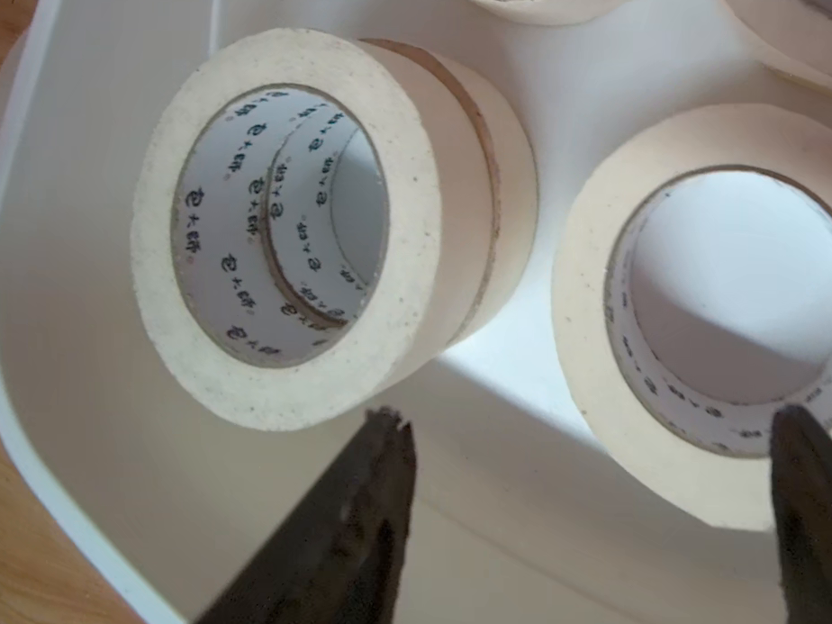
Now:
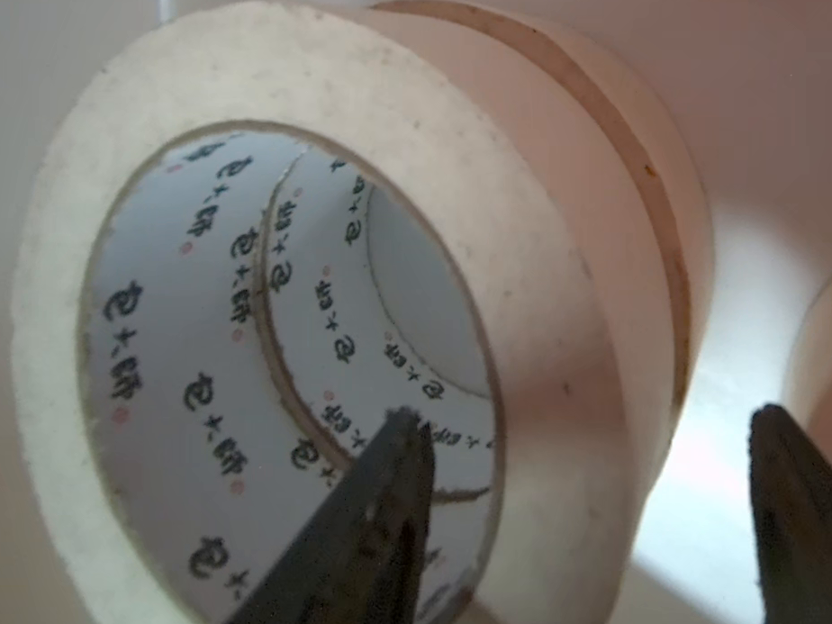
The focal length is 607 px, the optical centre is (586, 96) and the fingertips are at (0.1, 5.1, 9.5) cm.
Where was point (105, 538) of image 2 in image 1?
[180, 322]
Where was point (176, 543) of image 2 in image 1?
[219, 325]
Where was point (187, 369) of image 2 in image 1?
[223, 249]
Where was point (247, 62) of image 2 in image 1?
[272, 56]
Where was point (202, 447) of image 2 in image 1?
[231, 290]
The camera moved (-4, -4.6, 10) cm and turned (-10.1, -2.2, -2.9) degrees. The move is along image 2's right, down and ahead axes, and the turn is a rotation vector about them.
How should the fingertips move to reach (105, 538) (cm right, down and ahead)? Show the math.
Same point in image 1: (180, 322)
Lens distortion: small
Without the rotation = (180, 322) rotated by (10.1, 2.2, 2.9) degrees = (222, 184)
Parallax in y = 184 - 538 = -354 px
Pixels from centre = 184 - 96 = 88 px
Depth = (focal length * move down - pixels from centre * move ahead) / parallax = (607 * (-4.6) - 88 * 10) / (-354) = (-2792.2 - 880) / (-354) = -3672.2 / (-354) = 10.4 cm
Right of the camera ~ -8.3 cm
Down from the camera ~ 7.1 cm
Offset = (right, down, depth) - fingertips = (-8.3, 7.1, 10.4) - (0.1, 5.1, 9.5) = (-8.4, 2.0, 0.9) cm
Between the fingers? no
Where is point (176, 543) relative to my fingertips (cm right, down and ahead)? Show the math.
Same point in image 1: (219, 325)
Lens distortion: small
Without the rotation = (219, 325) rotated by (10.1, 2.2, 2.9) degrees = (258, 189)
Parallax in y = 189 - 543 = -354 px
Pixels from centre = 189 - 96 = 93 px
Depth = (focal length * move down - pixels from centre * move ahead) / parallax = (607 * (-4.6) - 93 * 10) / (-354) = (-2792.2 - 930) / (-354) = -3722.2 / (-354) = 10.5 cm
Right of the camera ~ -7.1 cm
Down from the camera ~ 7.2 cm
Offset = (right, down, depth) - fingertips = (-7.1, 7.2, 10.5) - (0.1, 5.1, 9.5) = (-7.2, 2.1, 1.0) cm
Between the fingers? no
